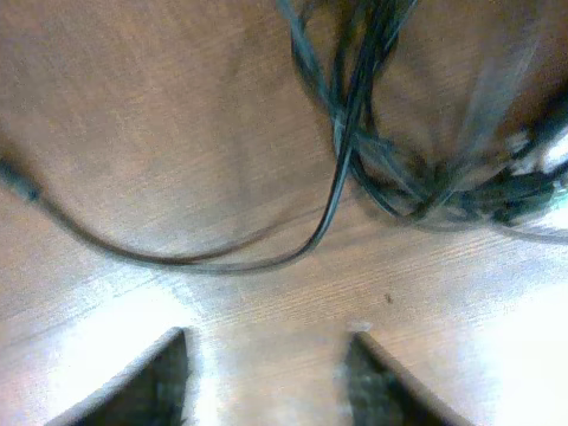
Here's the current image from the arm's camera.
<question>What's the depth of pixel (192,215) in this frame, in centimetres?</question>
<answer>18.1 cm from the camera.</answer>
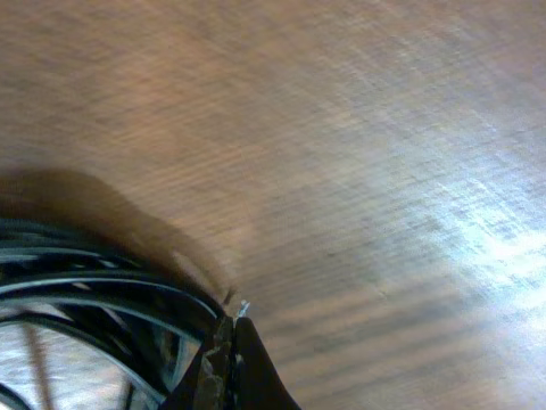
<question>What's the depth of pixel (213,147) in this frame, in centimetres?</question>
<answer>9.0 cm from the camera.</answer>
